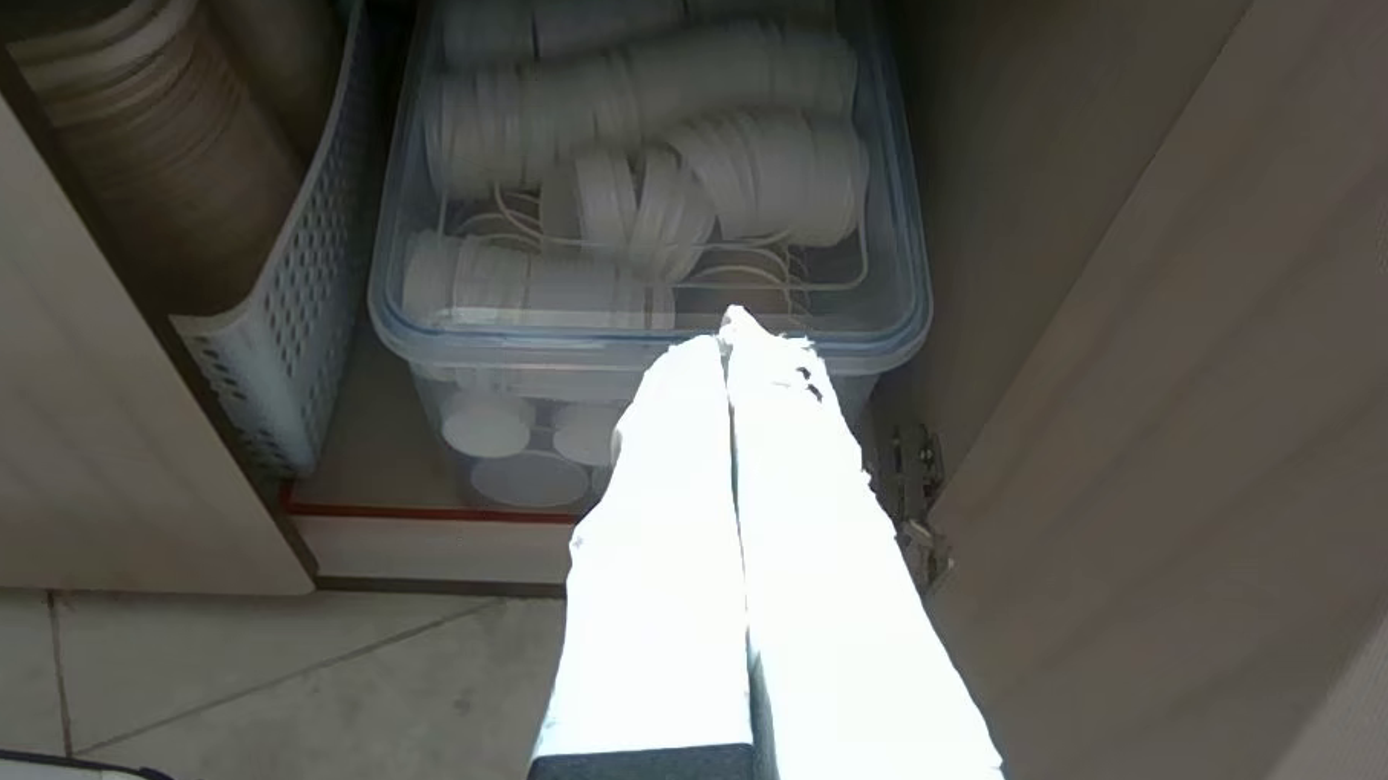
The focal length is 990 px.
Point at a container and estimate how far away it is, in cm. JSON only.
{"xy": [528, 306], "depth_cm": 53.3}
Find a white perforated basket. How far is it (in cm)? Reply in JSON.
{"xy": [270, 347], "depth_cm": 59.4}
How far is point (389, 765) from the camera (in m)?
0.69
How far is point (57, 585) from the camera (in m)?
0.69
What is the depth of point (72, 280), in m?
0.40
